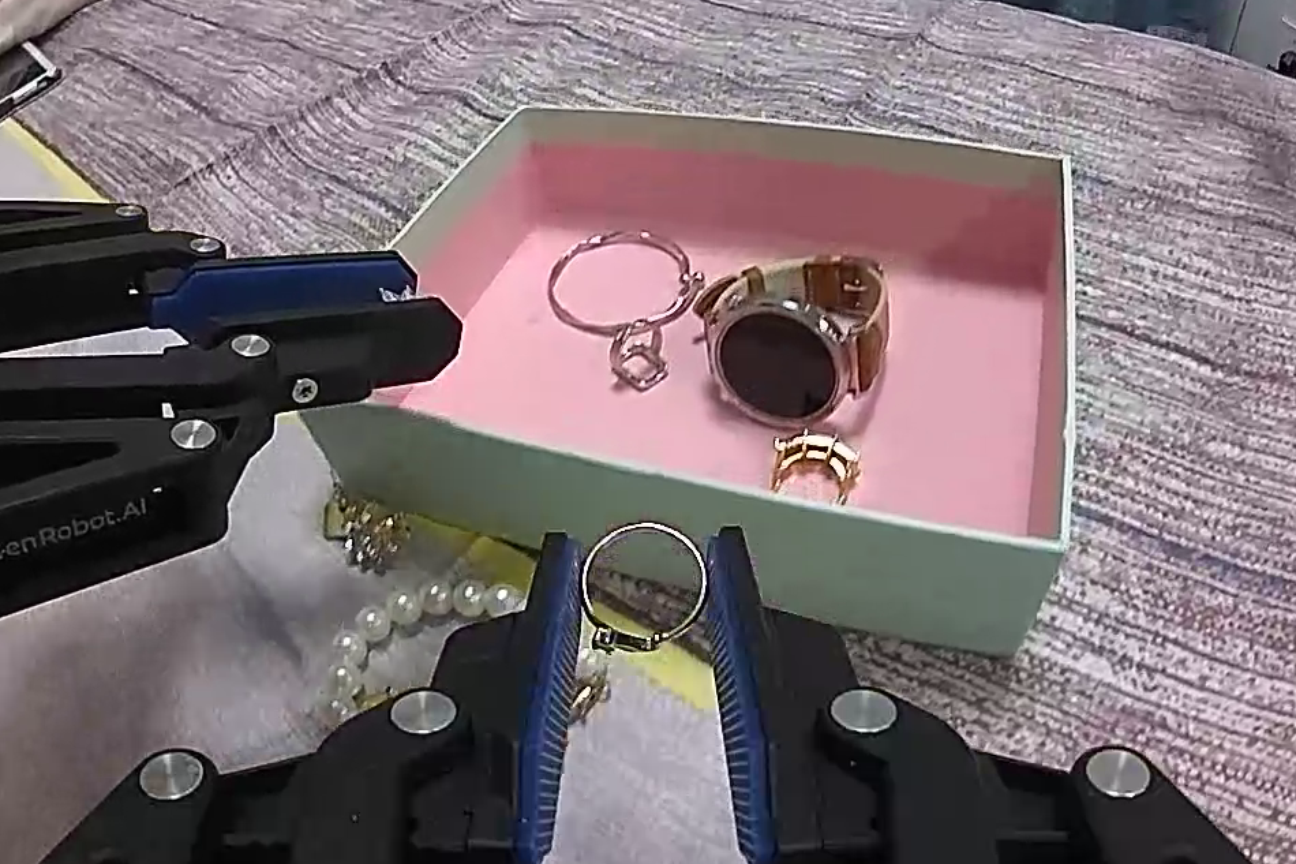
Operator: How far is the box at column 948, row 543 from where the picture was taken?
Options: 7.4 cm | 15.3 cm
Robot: 15.3 cm
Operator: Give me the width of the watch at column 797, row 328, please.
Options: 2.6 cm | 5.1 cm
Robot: 5.1 cm
